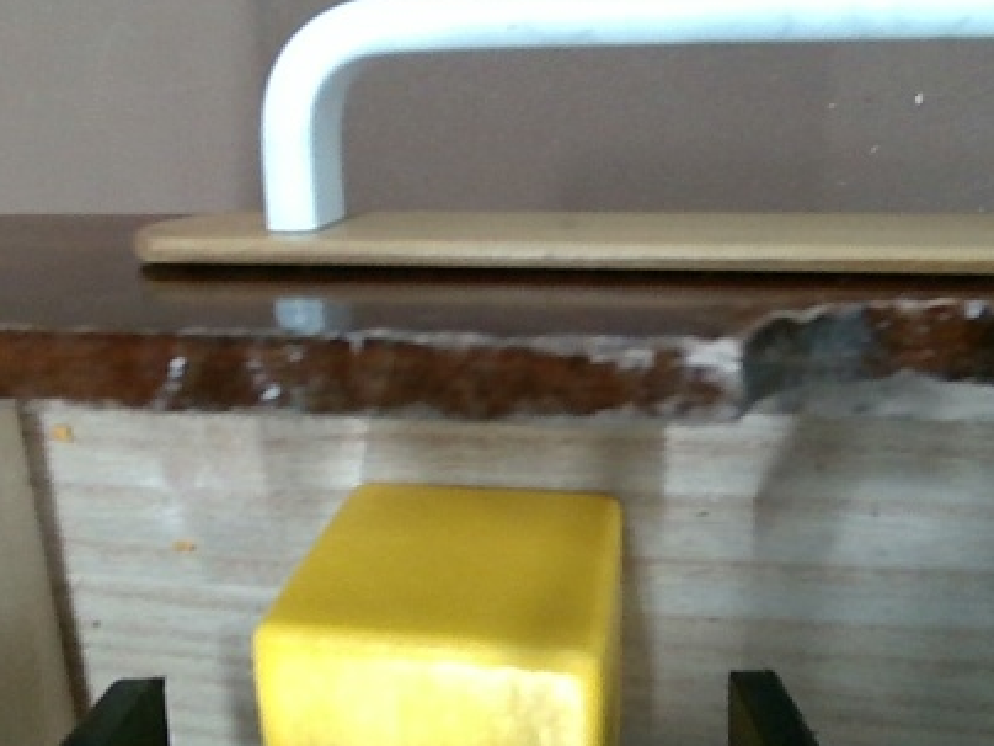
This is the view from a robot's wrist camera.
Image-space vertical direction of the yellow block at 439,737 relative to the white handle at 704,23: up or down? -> down
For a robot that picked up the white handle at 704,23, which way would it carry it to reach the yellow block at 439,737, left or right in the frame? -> left
